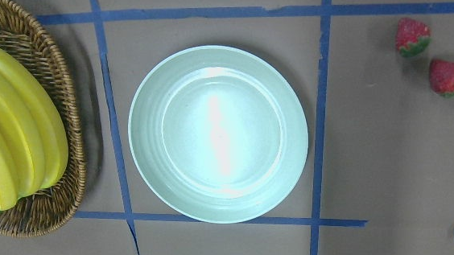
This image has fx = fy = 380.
Planning a pinch grasp on the plate at column 219, row 130: how wide is it?
a) 194 mm
b) 323 mm
c) 539 mm
d) 900 mm
=> a
What's the depth to the plate at column 219, row 130?
a) 794 mm
b) 420 mm
c) 1499 mm
=> b
